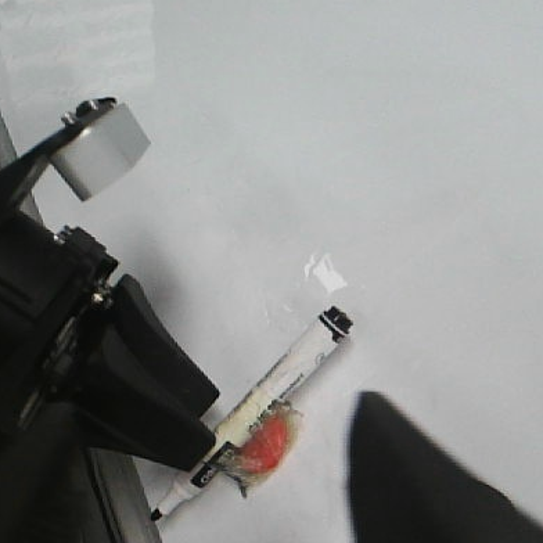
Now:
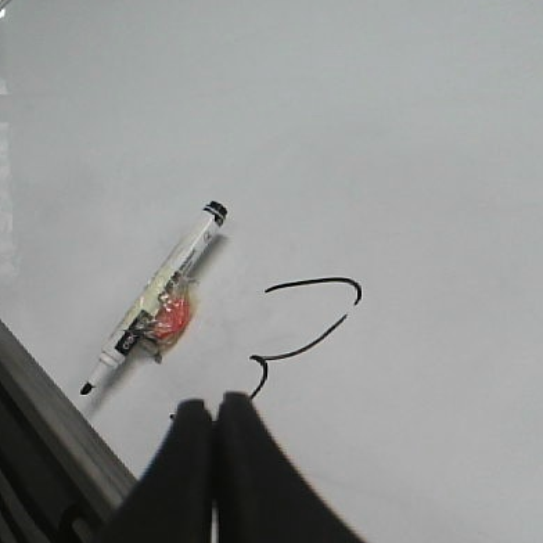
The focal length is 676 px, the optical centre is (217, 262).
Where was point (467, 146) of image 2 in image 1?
out of view
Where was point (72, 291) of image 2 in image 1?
hidden
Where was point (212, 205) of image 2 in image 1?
[331, 314]
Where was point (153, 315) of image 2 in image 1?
[240, 447]
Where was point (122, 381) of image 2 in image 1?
[200, 505]
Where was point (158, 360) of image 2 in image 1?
[243, 495]
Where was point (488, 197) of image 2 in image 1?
out of view
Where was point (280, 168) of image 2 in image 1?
[436, 258]
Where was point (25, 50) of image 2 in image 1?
out of view
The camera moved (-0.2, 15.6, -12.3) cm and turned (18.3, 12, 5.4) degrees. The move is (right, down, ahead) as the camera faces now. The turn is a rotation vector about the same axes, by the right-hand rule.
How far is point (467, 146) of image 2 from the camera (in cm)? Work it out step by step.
In image 1: out of view, so can't triangulate
Estimated depth ~ 37.7 cm
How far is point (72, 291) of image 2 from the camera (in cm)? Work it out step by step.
In image 1: hidden, so can't triangulate
Estimated depth ~ 47.8 cm
